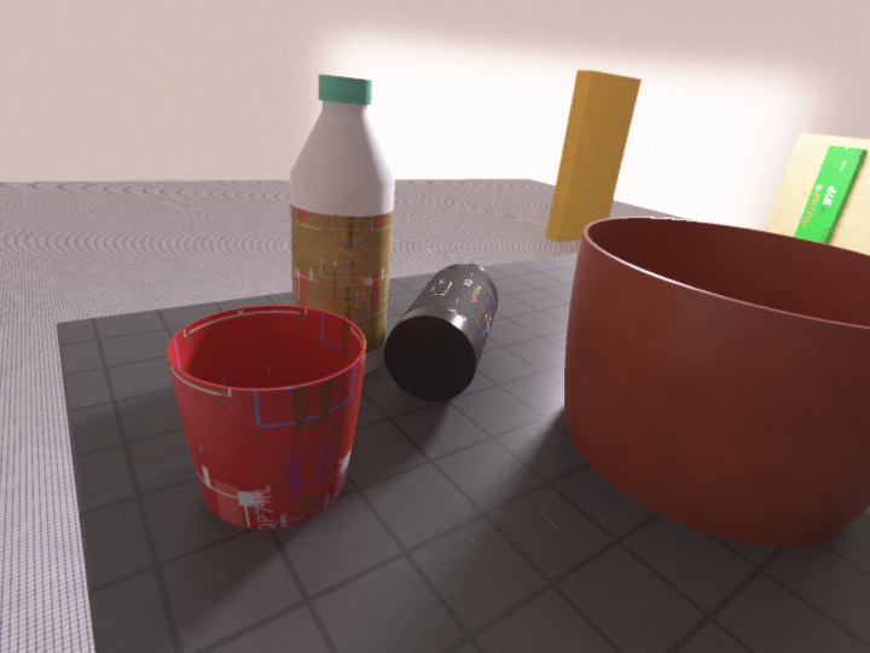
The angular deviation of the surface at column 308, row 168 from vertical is 28 deg.
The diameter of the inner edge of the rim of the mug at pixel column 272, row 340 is 7.6 centimetres.
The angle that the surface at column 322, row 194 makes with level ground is 90 deg.
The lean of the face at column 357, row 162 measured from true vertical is 27 deg.
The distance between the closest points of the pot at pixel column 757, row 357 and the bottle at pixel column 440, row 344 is 5.0 centimetres.
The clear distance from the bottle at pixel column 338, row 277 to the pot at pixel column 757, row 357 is 11.3 centimetres.
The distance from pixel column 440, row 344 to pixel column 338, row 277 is 7.2 centimetres.
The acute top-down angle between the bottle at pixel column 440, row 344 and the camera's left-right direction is 77 deg.
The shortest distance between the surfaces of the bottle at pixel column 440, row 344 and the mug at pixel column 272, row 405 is 3.4 centimetres.
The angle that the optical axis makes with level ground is 24 deg.
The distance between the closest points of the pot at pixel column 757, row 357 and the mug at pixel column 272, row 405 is 10.9 centimetres.
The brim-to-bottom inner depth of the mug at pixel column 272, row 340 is 6.8 centimetres.
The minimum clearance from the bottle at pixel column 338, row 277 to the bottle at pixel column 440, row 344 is 1.1 centimetres.
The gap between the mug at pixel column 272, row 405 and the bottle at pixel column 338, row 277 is 2.5 centimetres.
